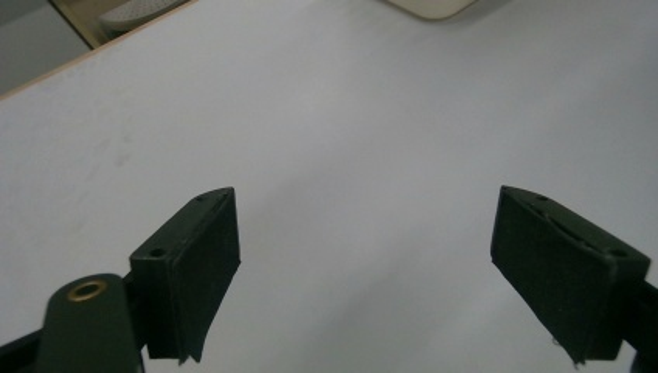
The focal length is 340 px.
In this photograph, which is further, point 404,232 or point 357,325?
point 404,232

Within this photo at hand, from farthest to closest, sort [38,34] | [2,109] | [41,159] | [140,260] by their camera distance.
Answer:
[38,34] → [2,109] → [41,159] → [140,260]

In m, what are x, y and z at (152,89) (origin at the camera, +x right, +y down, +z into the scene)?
(-0.154, -0.085, 0.293)

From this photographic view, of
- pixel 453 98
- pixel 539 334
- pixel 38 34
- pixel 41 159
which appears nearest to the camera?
pixel 539 334

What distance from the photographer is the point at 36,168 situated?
262 mm

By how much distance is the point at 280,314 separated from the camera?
0.163 metres

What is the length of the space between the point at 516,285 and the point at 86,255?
0.760 feet

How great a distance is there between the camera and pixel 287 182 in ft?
0.680

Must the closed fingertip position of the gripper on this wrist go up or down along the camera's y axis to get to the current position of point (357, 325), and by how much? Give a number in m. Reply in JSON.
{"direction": "down", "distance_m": 0.056}

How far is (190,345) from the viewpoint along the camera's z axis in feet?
0.233

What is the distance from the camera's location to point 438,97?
8.75 inches

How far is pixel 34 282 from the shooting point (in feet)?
0.662

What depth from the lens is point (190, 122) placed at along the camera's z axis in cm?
25.8

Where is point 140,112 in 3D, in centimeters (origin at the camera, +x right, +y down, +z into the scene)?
(-15.6, -6.1, 27.7)

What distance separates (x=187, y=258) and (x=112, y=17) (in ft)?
6.170

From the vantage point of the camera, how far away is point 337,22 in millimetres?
296

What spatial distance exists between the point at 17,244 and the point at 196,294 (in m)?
0.231

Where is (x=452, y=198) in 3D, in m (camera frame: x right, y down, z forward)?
(0.066, 0.006, 0.180)

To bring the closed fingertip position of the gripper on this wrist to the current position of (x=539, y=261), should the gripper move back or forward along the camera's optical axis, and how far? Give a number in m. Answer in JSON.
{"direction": "back", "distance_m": 0.033}

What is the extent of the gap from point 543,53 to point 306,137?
0.560ft

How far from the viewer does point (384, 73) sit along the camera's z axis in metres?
0.246

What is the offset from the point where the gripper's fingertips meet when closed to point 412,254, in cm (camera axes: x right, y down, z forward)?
(3.1, 2.6, 5.3)

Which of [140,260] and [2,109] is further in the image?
[2,109]

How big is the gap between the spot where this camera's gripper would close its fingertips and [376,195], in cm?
7.8

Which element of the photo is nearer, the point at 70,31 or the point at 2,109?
the point at 2,109

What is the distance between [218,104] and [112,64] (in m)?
0.156

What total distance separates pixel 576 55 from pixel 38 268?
37.0cm
